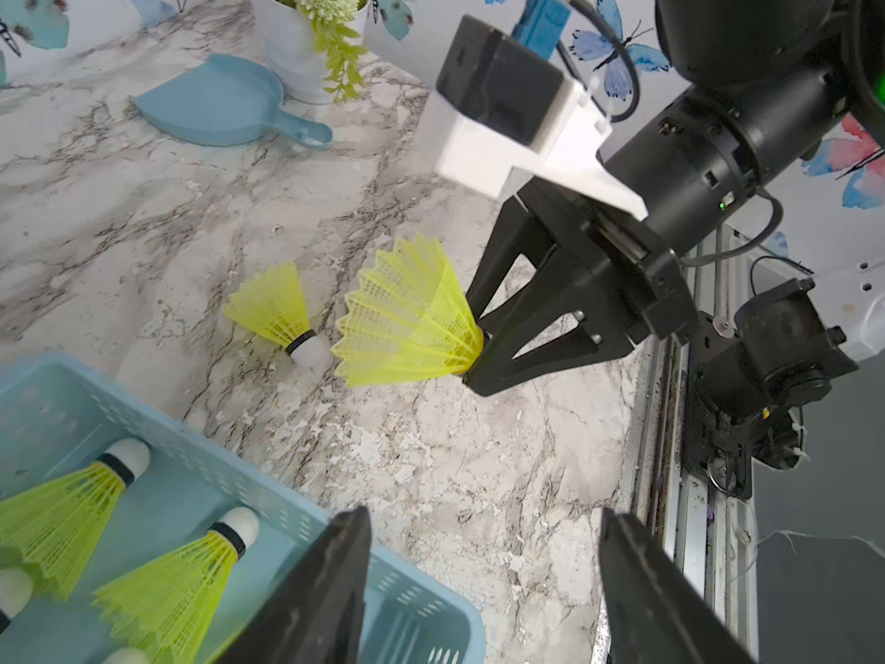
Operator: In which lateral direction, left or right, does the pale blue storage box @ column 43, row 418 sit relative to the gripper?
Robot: Hmm, left.
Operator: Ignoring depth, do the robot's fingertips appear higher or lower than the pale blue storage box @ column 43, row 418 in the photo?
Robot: The robot's fingertips are lower in the photo.
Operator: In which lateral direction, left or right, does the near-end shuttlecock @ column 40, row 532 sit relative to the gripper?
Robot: Hmm, left.
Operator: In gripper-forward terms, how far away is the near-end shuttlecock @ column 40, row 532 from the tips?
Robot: 8.9 cm along the approach axis.
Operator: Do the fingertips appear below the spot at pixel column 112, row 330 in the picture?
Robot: Yes.
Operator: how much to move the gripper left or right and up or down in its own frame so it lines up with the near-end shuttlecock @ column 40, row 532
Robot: The gripper should go 23.5 cm left and 12.8 cm down.
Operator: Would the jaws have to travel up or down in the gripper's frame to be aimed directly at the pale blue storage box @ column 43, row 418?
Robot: Move down.
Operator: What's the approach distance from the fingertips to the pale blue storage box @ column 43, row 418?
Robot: 13.3 cm.
